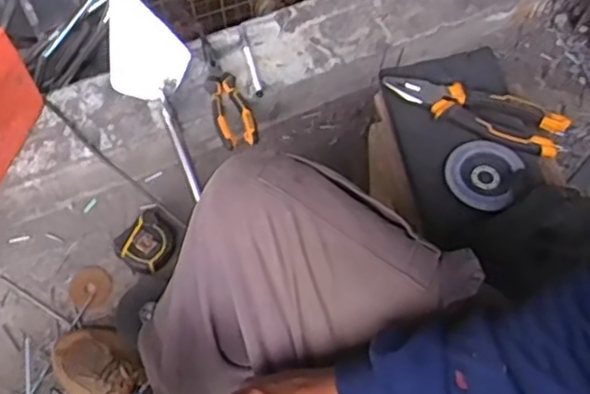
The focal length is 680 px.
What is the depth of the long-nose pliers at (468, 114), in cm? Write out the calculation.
Edge pixels: (380, 78), (560, 146)
True span parallel to the image plane ≈ 21.0 cm
Span in the image = sqrt((560 - 380)^2 + (146 - 78)^2) = 192 px
Distance from the camera = focal length * true span / span in the image = 680 * 21.0 / 192 = 74.4 cm
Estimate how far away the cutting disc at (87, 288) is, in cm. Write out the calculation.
Edge pixels: (68, 287), (113, 287)
True span parallel to the image plane ≈ 6.7 cm
Span in the image = 113 - 68 = 45 px
Distance from the camera = focal length * true span / span in the image = 680 * 6.7 / 45 = 101.2 cm
